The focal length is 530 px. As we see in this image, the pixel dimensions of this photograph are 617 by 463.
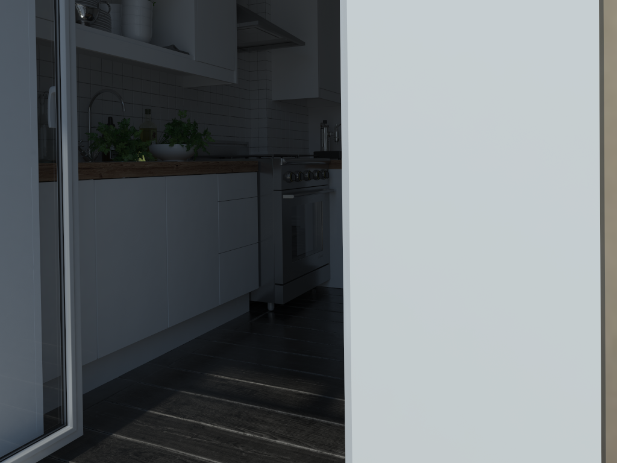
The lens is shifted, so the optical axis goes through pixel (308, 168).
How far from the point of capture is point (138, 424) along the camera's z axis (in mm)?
1781

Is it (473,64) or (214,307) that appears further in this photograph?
(214,307)

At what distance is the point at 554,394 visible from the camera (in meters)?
0.39

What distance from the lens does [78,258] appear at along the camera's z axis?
1.60 meters

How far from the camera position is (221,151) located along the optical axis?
3591 mm

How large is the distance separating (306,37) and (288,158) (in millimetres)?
1200

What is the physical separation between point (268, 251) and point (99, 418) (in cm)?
138

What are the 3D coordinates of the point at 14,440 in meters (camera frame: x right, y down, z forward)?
(-5.26, 4.86, 9.48)

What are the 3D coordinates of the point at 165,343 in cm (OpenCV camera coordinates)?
(-66, 80, 243)

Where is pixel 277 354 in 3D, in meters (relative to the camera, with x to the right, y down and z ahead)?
(-0.14, 0.84, 2.41)

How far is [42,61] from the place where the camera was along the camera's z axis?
10.3m

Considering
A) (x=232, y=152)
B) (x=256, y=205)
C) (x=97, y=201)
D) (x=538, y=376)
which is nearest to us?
(x=538, y=376)

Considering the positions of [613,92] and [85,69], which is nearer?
[613,92]

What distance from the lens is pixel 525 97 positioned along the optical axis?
389 millimetres

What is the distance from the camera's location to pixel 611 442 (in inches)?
11.4

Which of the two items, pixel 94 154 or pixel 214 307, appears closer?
pixel 94 154

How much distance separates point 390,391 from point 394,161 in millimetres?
189

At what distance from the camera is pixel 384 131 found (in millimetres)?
436

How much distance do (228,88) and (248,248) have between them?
127 centimetres

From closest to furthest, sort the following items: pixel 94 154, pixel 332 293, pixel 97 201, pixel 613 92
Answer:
1. pixel 613 92
2. pixel 97 201
3. pixel 94 154
4. pixel 332 293

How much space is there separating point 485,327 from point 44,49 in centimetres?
1151

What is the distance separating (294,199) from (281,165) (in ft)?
0.85

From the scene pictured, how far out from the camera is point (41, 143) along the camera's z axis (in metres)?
10.2
